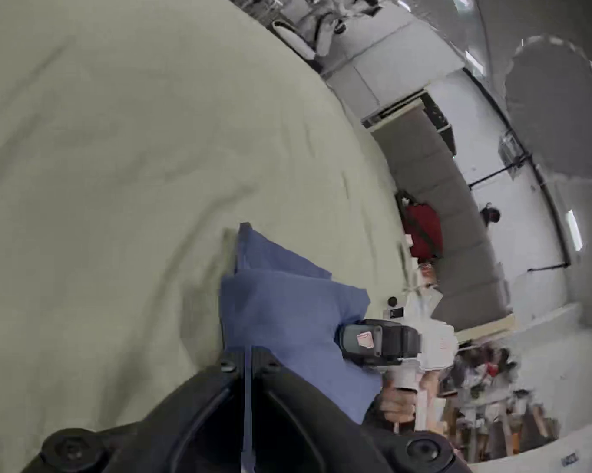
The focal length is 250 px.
is point (359, 100) further away than 50 inches from cam
(yes/no) yes
Please report the distance between the lens and point (246, 167). Give it in inches. 9.7 inches
Which object lies further away from the lens, point (166, 322) or point (65, 321)? point (166, 322)
Would you say point (272, 218) lies more than 6 inches from where the camera is? (yes/no) yes
